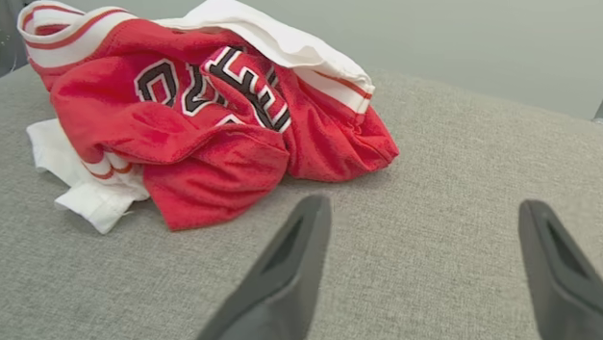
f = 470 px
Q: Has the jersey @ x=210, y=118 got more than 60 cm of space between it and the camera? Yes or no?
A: no
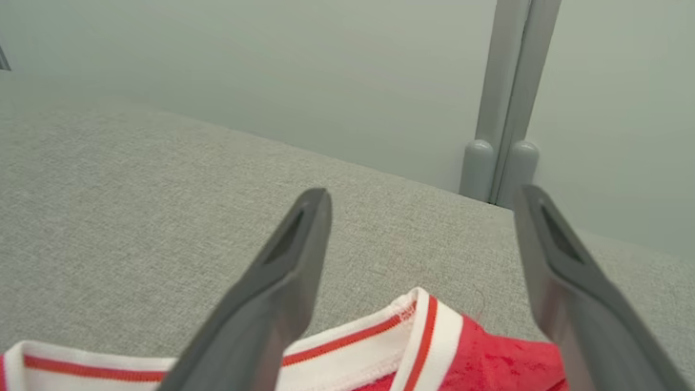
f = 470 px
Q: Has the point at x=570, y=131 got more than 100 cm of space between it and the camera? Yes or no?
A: no
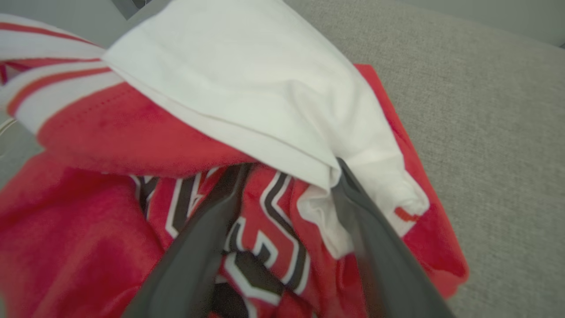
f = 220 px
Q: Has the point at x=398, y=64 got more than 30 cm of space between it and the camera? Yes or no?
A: no
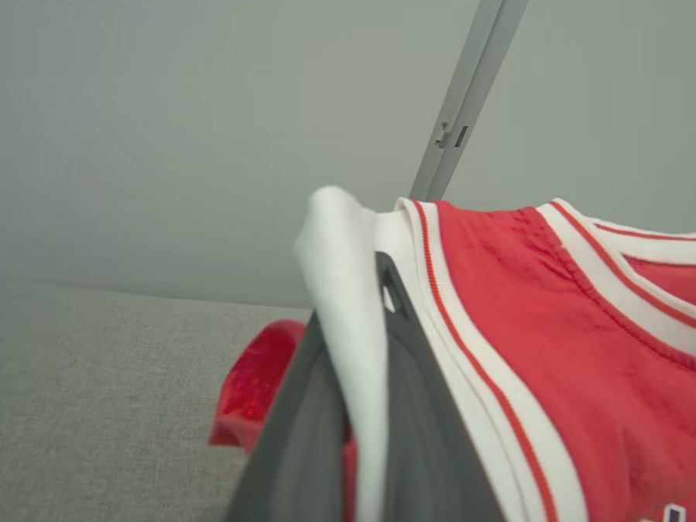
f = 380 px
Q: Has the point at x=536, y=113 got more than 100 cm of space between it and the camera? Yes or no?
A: no
